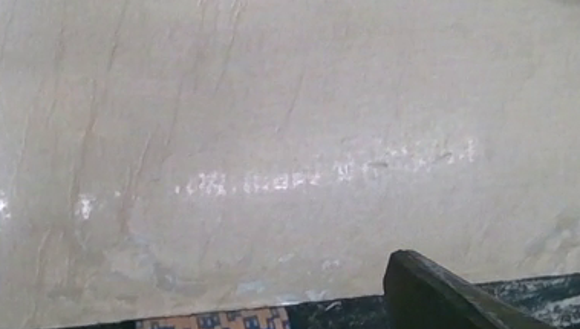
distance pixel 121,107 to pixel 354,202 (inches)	4
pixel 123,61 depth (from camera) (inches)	10
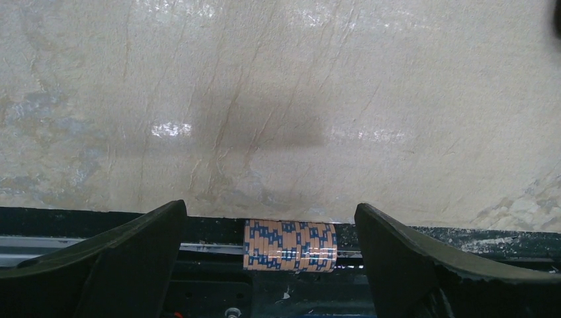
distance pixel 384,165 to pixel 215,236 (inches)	5
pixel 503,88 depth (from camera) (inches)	7
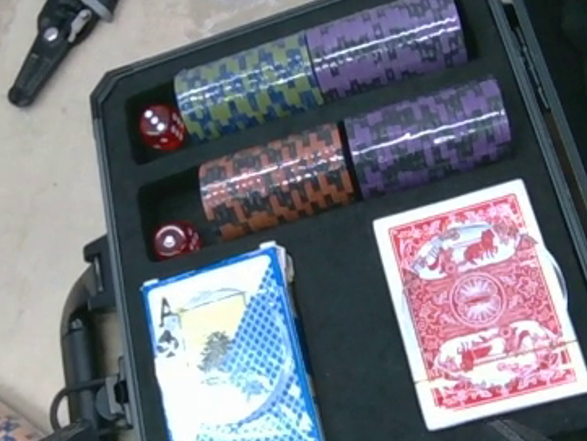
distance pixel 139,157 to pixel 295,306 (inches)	5
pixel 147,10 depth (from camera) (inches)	18
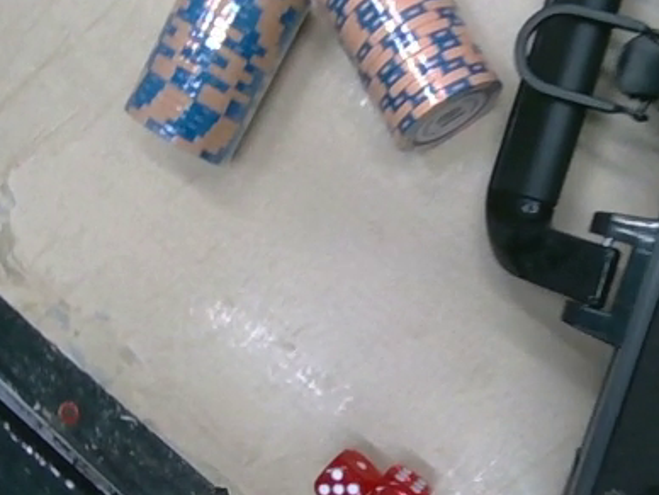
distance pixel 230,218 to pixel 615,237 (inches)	6
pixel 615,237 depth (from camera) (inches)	8
